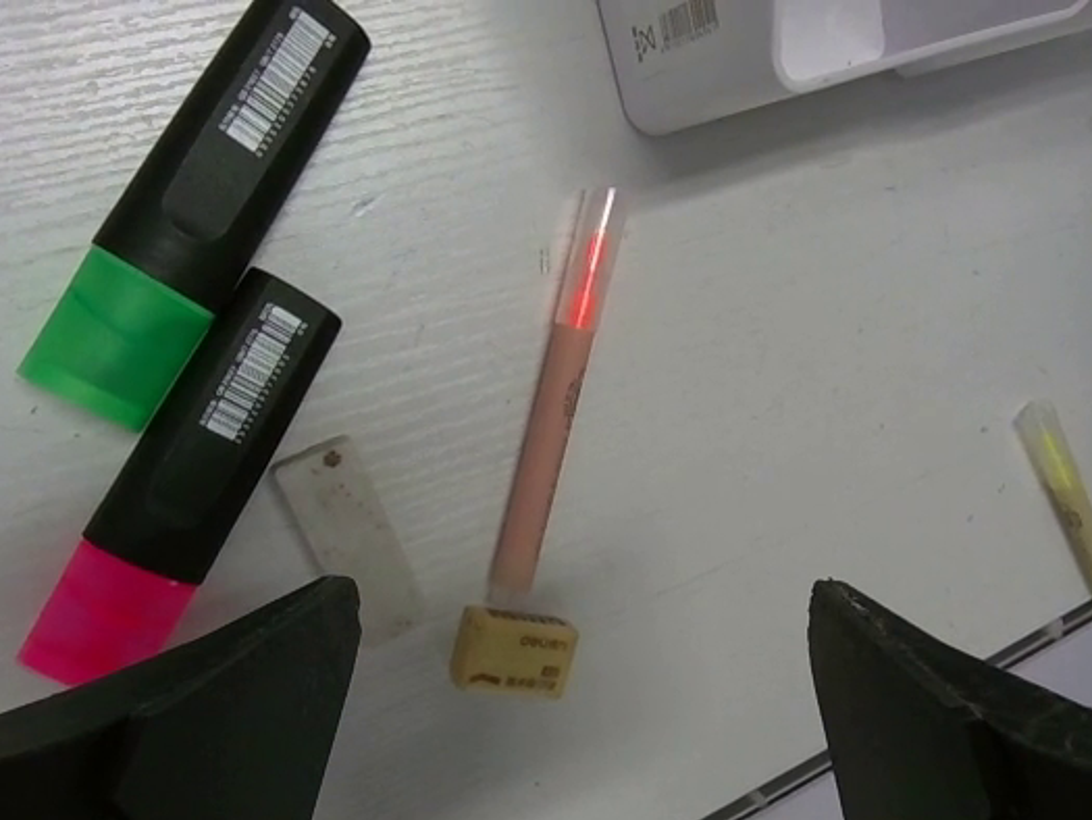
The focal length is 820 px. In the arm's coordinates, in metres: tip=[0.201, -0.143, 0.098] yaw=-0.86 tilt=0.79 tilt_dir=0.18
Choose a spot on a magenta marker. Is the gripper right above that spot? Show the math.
Magenta marker: at (159, 529)
Going straight down, the gripper lands at: (446, 503)
Gap right in the image ≈ -0.070 m
Gap up in the image ≈ 0.005 m (as if seen from straight overhead; perspective puts the point's pixel below the landing spot)
Image right, in the arm's axes = (cos(yaw), sin(yaw)) = (cos(-0.86), sin(-0.86)) = (0.652, -0.758)
Image up, in the arm's axes = (-sin(yaw), cos(yaw)) = (0.758, 0.652)
Move = gap right · image right + gap up · image up = -0.070 · (0.652, -0.758) + 0.005 · (0.758, 0.652) = (-0.042, 0.056) m
New position = tip + move = (0.201, -0.143) + (-0.042, 0.056) = (0.159, -0.087) m
Distance to move = √((-0.042)² + 0.056²) = 0.070 m
Lined up (within 0.02 m)? 0.070 ≥ 0.02, so no
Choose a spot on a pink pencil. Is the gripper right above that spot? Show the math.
Pink pencil: at (604, 217)
Going straight down, the gripper lands at: (446, 503)
Gap right in the image ≈ 0.045 m
Gap up in the image ≈ 0.077 m
Image right, in the arm's axes = (cos(yaw), sin(yaw)) = (cos(-0.86), sin(-0.86)) = (0.652, -0.758)
Image up, in the arm's axes = (-sin(yaw), cos(yaw)) = (0.758, 0.652)
Move = gap right · image right + gap up · image up = 0.045 · (0.652, -0.758) + 0.077 · (0.758, 0.652) = (0.088, 0.016) m
New position = tip + move = (0.201, -0.143) + (0.088, 0.016) = (0.289, -0.127) m
Distance to move = √(0.088² + 0.016²) = 0.089 m
Lined up (within 0.02 m)? 0.089 ≥ 0.02, so no
